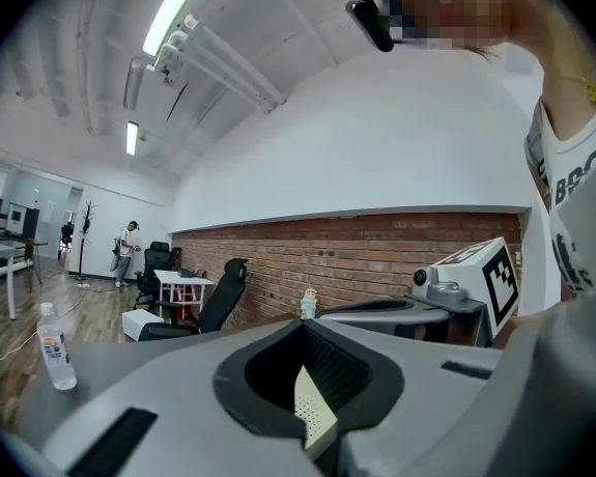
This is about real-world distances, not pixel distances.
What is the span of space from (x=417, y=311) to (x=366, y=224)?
83.8 centimetres

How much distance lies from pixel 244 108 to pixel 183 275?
2.427 meters

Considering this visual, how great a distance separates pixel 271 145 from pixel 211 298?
1490 mm

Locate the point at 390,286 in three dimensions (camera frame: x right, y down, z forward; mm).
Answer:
(484, 252, 733)

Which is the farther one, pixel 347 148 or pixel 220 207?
pixel 220 207

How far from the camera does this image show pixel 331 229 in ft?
3.273

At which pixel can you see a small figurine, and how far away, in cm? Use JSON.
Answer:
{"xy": [308, 304], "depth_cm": 84.7}

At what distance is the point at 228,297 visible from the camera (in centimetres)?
103.8

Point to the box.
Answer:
(314, 404)

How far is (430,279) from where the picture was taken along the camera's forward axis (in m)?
0.129

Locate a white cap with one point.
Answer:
[47, 308]

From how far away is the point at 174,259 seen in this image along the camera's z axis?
8.525 ft

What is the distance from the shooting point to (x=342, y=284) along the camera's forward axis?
88.6 cm

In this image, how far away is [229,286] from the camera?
1.135 m

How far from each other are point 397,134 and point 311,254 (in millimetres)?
913

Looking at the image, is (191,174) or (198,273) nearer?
(198,273)

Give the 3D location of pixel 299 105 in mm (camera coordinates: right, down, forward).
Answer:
(8, -1300, 1269)

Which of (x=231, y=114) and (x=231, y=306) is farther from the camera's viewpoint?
(x=231, y=114)

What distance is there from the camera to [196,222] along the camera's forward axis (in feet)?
6.940

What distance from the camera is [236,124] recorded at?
2072 mm
